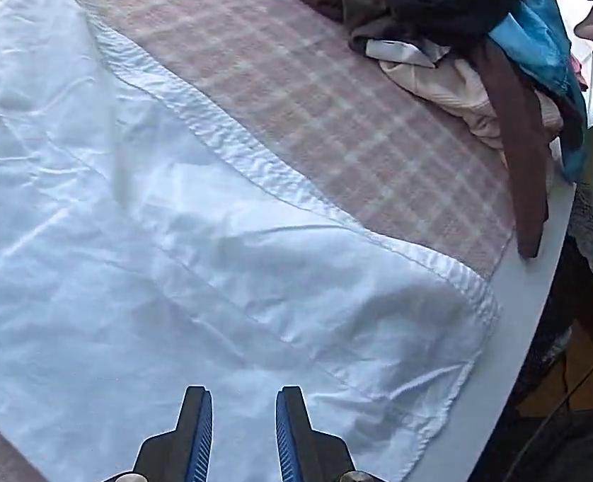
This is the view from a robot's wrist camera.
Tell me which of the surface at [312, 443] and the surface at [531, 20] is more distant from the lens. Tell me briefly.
The surface at [531, 20] is further.
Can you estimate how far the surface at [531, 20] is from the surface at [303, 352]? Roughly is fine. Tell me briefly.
Estimated: 390 millimetres.
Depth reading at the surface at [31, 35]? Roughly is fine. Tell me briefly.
Estimated at 247 millimetres.
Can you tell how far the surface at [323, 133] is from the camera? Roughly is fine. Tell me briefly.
Somewhere near 331 millimetres.
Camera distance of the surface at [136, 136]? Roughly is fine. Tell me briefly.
The camera is 252 millimetres from the surface at [136, 136].
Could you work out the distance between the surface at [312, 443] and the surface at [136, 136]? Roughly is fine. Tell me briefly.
Approximately 221 millimetres.
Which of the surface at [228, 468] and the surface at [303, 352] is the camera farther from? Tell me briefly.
I'd go with the surface at [303, 352].
